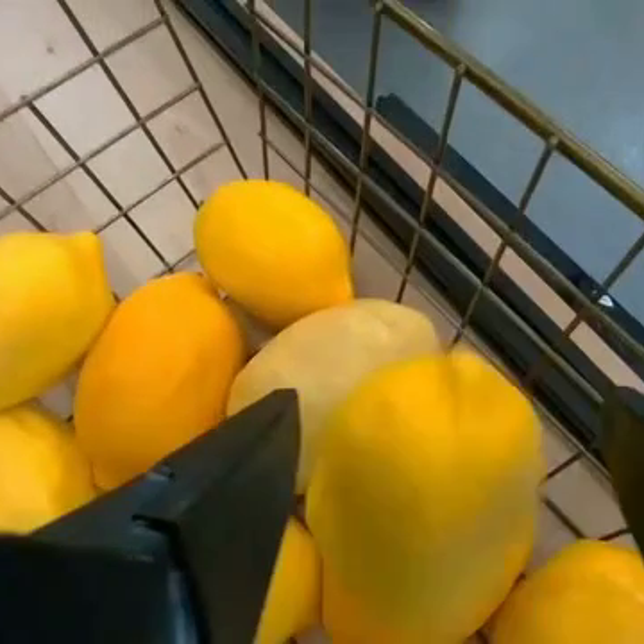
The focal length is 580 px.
Suppose the yellow lemon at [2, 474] is slid to the left in the camera's view while the gripper stays still. Relative to the gripper, is the yellow lemon moving toward it or away from it?
=> away from it
Trimming the image from the bottom edge upward, which of the yellow fruit at [6, 321] or the yellow lemon stays visible longer?
=> the yellow fruit
Someone sees this photo directly on a screen. Which half, right or left, should they look at to find the yellow fruit at [6, 321]?
=> left
Which side of centre, right or left, is the only one the yellow lemon is absent from?
=> right
